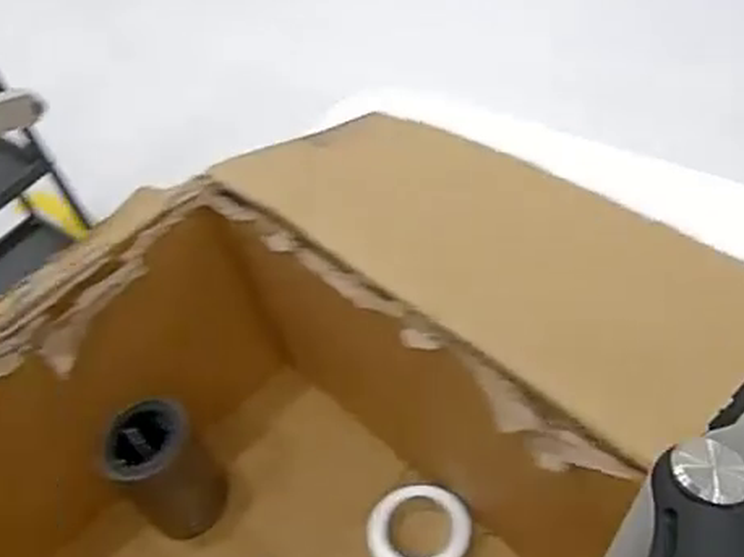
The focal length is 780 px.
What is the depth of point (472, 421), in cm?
31.9
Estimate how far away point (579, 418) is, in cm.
25.1
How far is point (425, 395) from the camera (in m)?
0.34
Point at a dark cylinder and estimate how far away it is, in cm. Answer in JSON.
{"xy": [153, 455], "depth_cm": 41.9}
